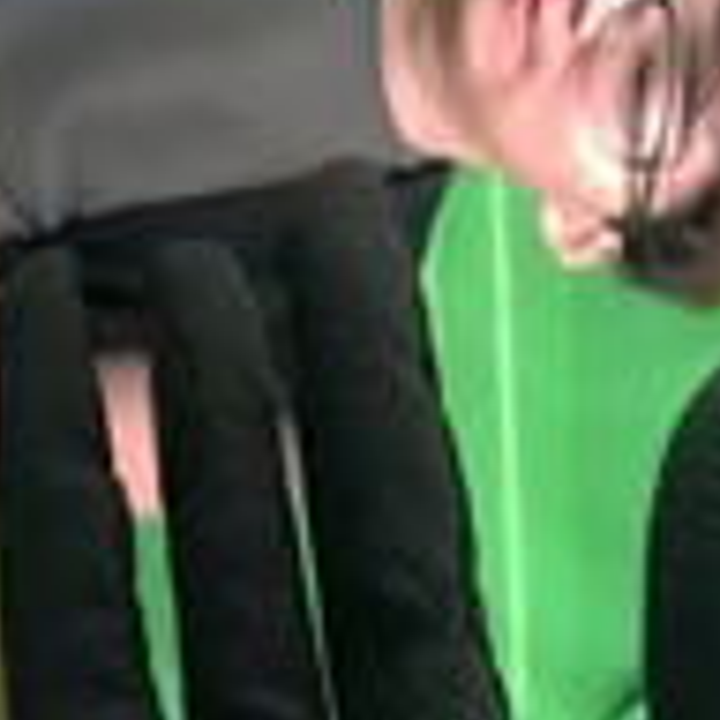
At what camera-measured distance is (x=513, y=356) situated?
1.456 m

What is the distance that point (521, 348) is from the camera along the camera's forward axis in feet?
4.779

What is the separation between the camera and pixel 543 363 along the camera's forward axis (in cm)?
145.9

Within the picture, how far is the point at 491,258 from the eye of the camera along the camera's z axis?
145.3cm

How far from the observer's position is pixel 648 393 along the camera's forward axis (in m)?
1.473

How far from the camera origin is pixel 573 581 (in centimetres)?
146.0

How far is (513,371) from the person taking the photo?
1.456m
